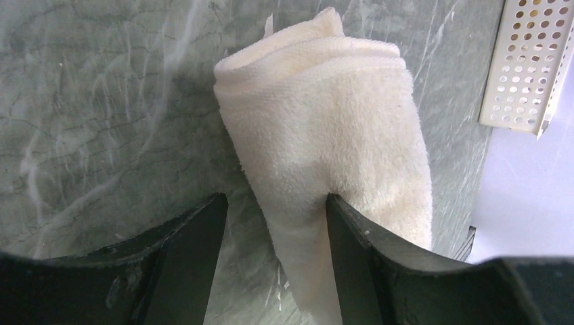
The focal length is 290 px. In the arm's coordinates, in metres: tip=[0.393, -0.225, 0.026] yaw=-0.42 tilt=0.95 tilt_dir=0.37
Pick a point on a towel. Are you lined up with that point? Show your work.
Towel: at (313, 88)
Where the gripper would land if it went straight down: (274, 198)
Error right in the image ≈ 0.002 m
Error up in the image ≈ 0.055 m
Image right, in the arm's axes = (cos(yaw), sin(yaw)) = (cos(-0.42), sin(-0.42)) = (0.913, -0.408)
Image up, in the arm's axes = (-sin(yaw), cos(yaw)) = (0.408, 0.913)
Move = error right × image right + error up × image up = 0.002 × (0.913, -0.408) + 0.055 × (0.408, 0.913) = (0.024, 0.049) m
Target = tip + move = (0.393, -0.225) + (0.024, 0.049) = (0.417, -0.176) m
Length of the move = √(0.024² + 0.049²) = 0.055 m
Lined up (within 0.02 m)? 0.055 ≥ 0.02, so no
